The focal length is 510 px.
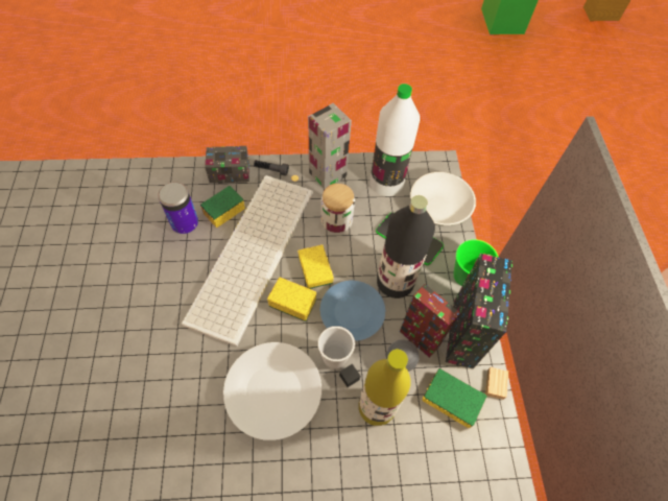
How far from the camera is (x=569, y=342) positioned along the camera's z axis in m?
1.430

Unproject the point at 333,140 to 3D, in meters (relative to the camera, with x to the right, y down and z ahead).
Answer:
(-0.001, -0.250, 1.155)

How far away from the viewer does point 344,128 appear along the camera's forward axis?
1151 millimetres

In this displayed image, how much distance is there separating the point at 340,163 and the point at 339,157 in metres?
0.027

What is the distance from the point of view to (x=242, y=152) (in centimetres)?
126.4

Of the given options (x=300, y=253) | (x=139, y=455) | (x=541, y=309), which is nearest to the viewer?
(x=139, y=455)

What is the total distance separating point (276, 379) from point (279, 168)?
0.536m

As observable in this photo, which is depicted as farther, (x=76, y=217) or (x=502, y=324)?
(x=76, y=217)

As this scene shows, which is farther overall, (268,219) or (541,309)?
(541,309)

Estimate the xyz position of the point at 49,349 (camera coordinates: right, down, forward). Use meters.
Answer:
(-0.594, 0.206, 1.063)

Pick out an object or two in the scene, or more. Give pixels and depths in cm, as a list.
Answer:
- sponge (315,266): 115.0 cm
- box (480,311): 90.1 cm
- bowl (446,197): 128.8 cm
- jar (337,208): 114.0 cm

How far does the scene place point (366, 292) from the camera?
1139 mm

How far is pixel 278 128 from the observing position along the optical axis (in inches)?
92.57

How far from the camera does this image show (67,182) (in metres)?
1.281

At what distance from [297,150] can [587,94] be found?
1.479 m

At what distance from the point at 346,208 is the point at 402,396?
46.1 centimetres

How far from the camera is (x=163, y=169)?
131.0cm

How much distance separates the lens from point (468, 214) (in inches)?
48.37
